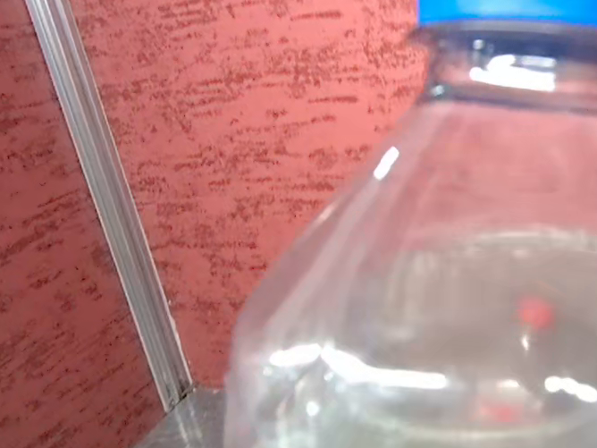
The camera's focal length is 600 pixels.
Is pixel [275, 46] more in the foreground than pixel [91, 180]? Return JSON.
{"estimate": true}

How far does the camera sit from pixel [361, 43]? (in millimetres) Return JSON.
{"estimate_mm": 671}

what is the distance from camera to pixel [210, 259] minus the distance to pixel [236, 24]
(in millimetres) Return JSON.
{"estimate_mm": 165}

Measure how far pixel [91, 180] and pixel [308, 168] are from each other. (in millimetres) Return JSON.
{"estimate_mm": 319}

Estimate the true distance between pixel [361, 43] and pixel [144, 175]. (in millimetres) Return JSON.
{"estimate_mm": 385}

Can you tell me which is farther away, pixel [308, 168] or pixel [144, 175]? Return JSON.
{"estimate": "pixel [144, 175]"}

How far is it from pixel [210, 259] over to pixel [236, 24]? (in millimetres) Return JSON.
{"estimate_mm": 314}

